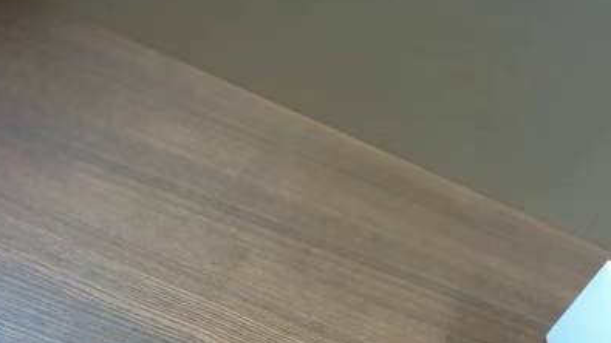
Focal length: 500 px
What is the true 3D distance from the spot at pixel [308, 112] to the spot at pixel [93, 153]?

roughly 27.1 centimetres

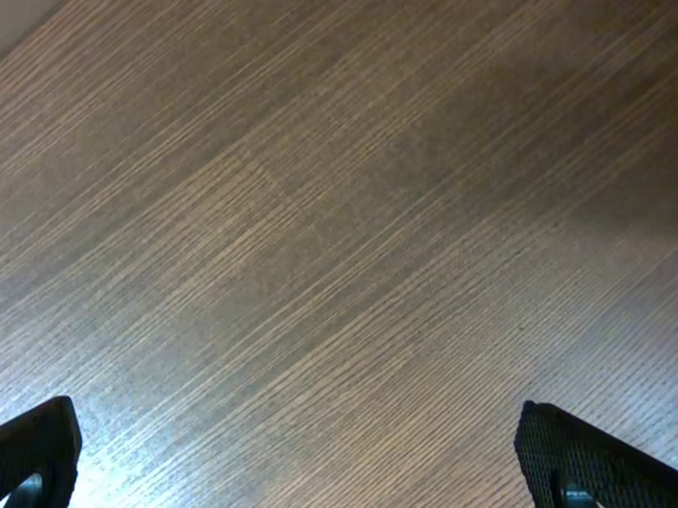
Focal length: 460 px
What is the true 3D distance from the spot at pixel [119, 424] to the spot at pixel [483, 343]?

roughly 20.5 centimetres

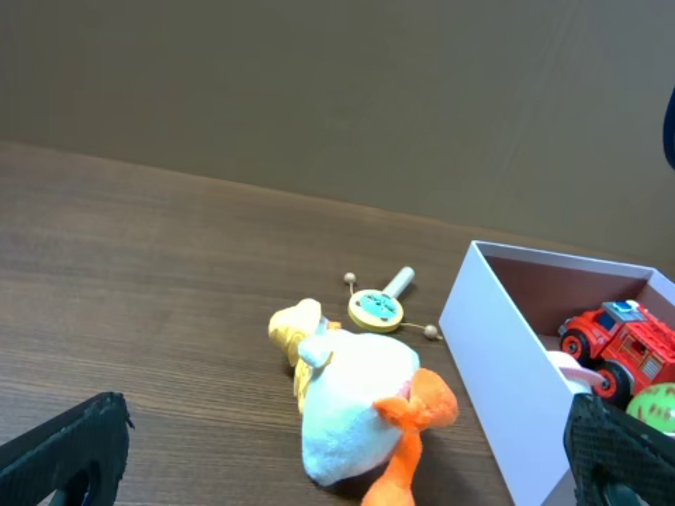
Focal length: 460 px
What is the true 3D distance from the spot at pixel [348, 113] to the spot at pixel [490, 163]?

roughly 20.0 centimetres

